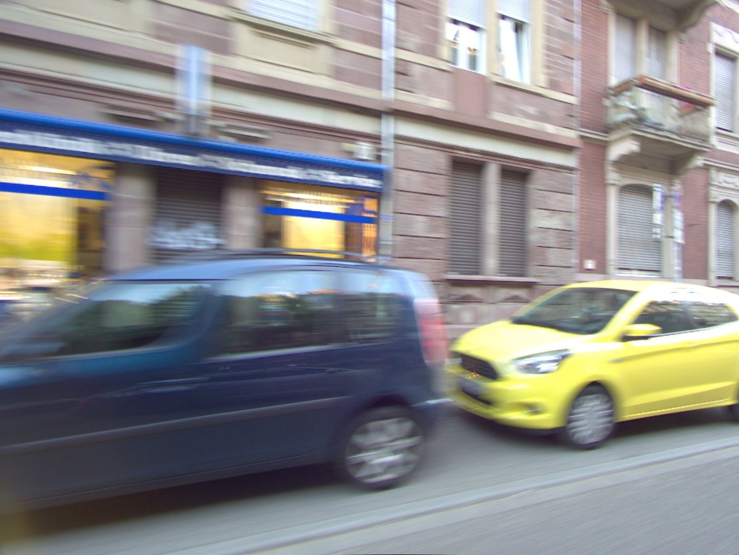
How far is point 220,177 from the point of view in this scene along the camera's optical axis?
22.1ft

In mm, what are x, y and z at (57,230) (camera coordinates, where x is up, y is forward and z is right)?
(613, 6436, -4182)

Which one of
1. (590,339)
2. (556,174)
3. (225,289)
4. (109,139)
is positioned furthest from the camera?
(556,174)

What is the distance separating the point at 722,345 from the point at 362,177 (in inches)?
203

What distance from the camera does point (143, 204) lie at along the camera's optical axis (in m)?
6.40

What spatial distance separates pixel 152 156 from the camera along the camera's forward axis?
6135mm

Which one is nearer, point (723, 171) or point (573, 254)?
point (573, 254)

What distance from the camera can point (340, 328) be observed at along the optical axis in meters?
3.17

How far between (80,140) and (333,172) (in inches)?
127

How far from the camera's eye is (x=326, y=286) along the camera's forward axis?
3202 mm

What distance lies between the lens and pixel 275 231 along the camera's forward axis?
14329 millimetres

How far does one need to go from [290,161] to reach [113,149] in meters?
2.20

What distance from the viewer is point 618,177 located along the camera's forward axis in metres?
9.61

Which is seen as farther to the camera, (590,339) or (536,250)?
(536,250)

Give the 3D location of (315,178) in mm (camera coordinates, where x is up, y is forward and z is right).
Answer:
(1424, 6897, -800)

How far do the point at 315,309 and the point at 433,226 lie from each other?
4.71 m

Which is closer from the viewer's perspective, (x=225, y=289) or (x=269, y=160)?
(x=225, y=289)

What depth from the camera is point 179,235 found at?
656 centimetres

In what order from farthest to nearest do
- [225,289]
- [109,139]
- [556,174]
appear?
[556,174] > [109,139] > [225,289]

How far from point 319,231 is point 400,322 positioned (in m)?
4.72

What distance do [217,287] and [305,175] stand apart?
4106 mm

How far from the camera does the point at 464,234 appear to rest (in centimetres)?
816

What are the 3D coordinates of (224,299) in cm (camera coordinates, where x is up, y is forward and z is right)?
(-14, 308, -95)
